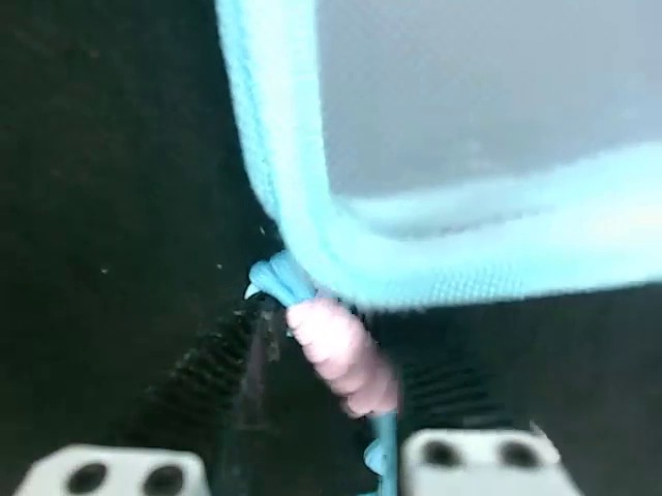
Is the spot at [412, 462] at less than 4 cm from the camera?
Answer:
no
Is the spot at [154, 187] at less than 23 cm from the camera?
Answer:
yes
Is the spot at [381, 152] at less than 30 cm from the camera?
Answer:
yes
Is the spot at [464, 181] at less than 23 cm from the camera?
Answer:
yes
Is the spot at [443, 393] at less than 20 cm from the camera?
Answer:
yes
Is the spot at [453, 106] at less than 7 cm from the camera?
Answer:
no
